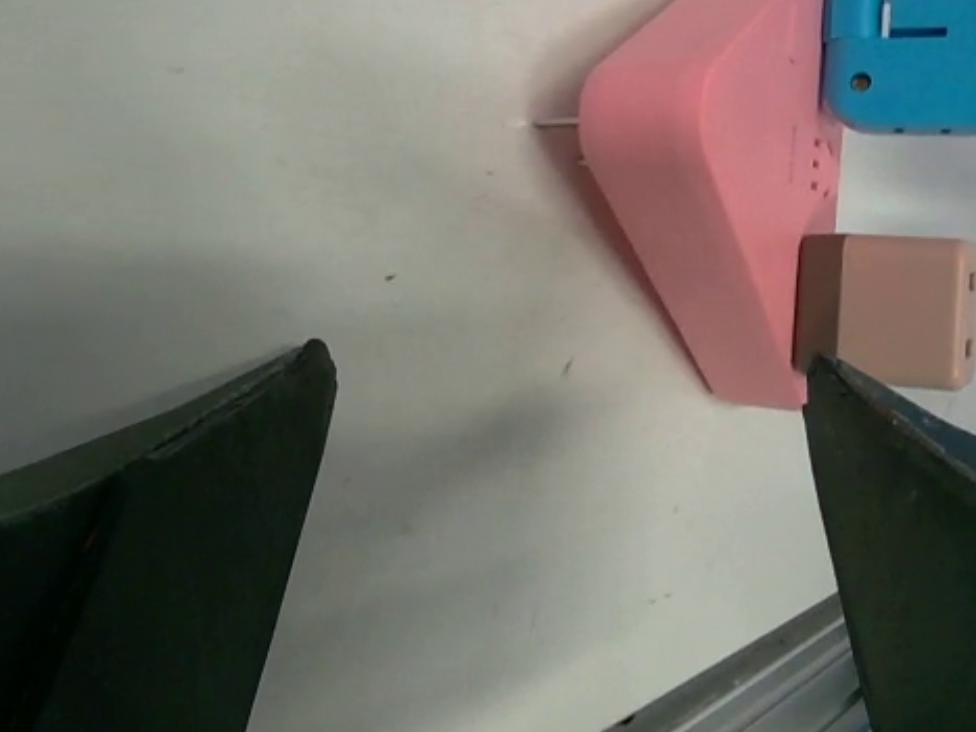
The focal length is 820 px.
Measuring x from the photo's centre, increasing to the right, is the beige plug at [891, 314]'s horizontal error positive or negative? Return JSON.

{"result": "positive"}

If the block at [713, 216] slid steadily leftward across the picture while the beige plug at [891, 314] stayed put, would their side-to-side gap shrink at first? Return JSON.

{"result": "no"}

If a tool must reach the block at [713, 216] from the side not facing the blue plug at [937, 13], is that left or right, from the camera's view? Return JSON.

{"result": "left"}

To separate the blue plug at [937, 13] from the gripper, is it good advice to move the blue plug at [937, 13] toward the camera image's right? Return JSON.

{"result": "yes"}

